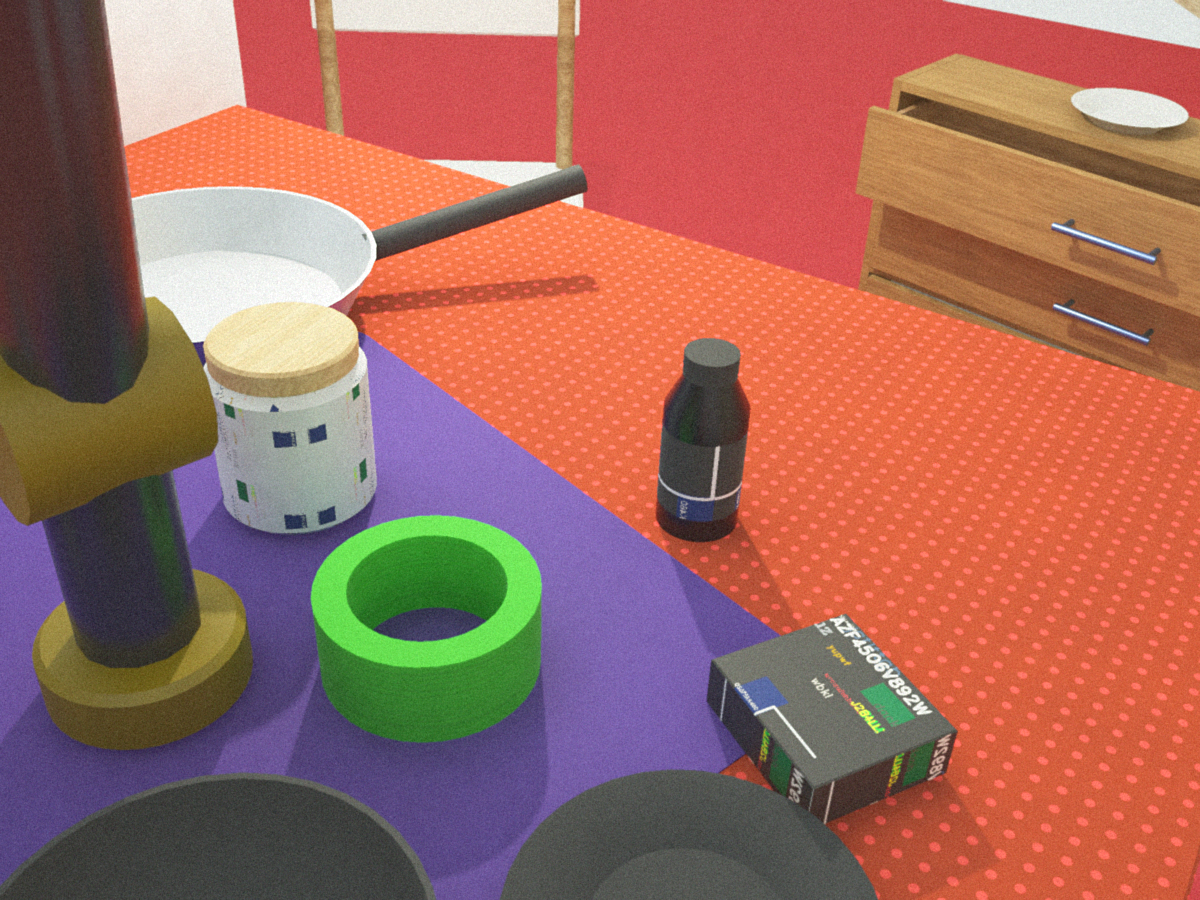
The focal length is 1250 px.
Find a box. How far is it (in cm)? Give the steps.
Location: (829, 718)
Opposite edges: (773, 638), (892, 795)
Apparent size = √((892 - 773)² + (795 - 638)²) = 197 px
Real size ≈ 8.9 cm
Distance from the camera = focal length × real size / apparent size = 1250 × 8.9 / 197 = 56.5 cm
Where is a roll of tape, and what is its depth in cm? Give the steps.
Location: (431, 672)
Opposite edges: (317, 642), (540, 614)
Apparent size = √((540 - 317)² + (642 - 614)²) = 225 px
Real size ≈ 10.2 cm
Distance from the camera = focal length × real size / apparent size = 1250 × 10.2 / 225 = 56.7 cm
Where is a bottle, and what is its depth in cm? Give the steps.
Location: (703, 444)
Opposite edges: (695, 541), (712, 338)
Apparent size = √((712 - 695)² + (541 - 338)²) = 204 px
Real size ≈ 11.6 cm
Distance from the camera = focal length × real size / apparent size = 1250 × 11.6 / 204 = 71.1 cm
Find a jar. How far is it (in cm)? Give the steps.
Location: (291, 417)
Opposite edges: (277, 302), (307, 533)
Apparent size = √((307 - 277)² + (533 - 302)²) = 233 px
Real size ≈ 12.8 cm
Distance from the camera = focal length × real size / apparent size = 1250 × 12.8 / 233 = 68.7 cm
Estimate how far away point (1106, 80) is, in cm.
404.3
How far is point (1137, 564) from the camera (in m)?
0.700
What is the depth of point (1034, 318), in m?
1.740
